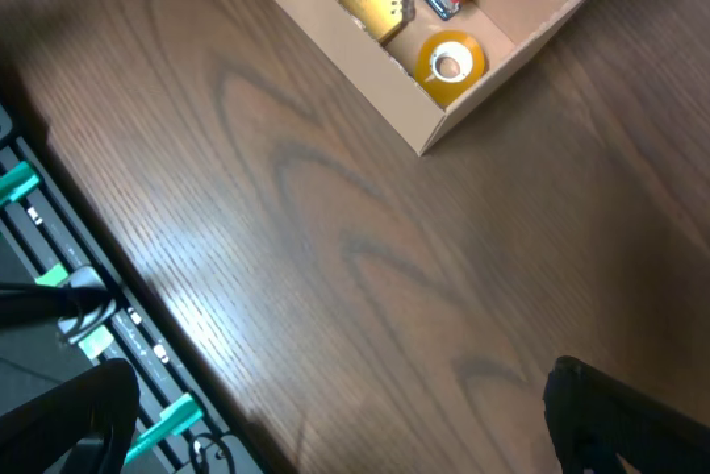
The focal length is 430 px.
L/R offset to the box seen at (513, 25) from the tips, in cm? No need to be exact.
right 15

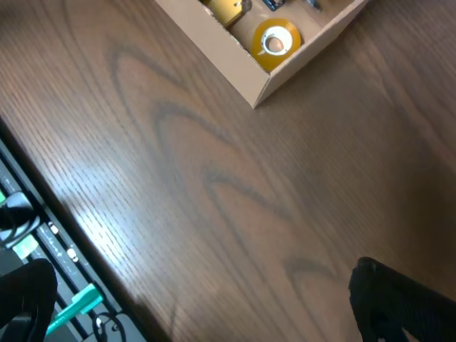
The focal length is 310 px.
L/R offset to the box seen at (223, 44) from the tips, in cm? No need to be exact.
right 2

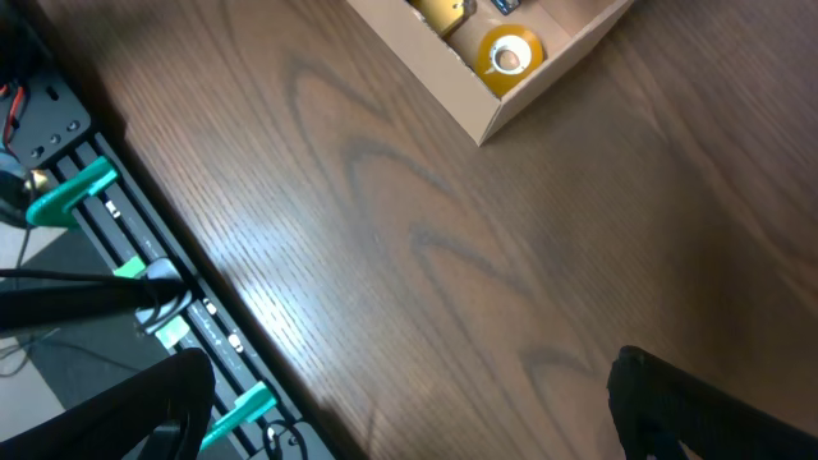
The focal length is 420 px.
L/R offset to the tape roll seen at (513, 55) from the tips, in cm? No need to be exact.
right 9

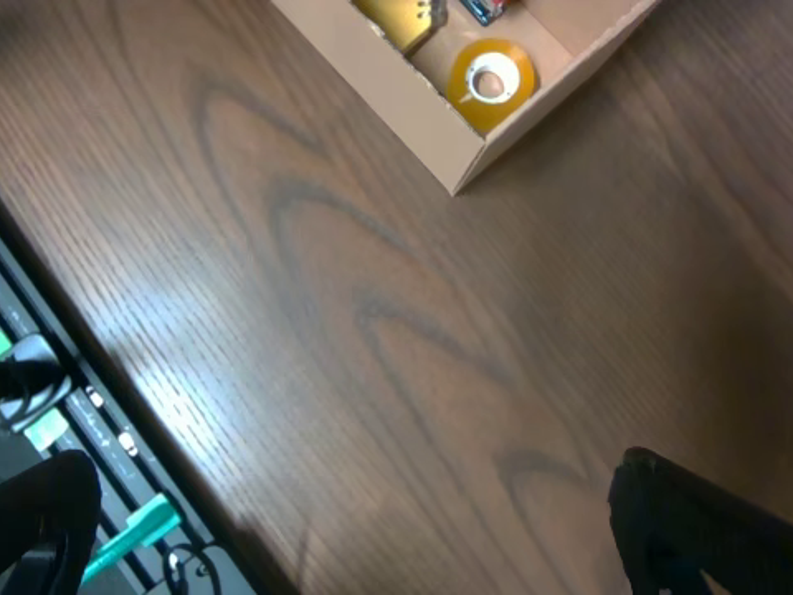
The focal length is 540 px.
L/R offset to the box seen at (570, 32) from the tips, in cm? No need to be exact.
right 15

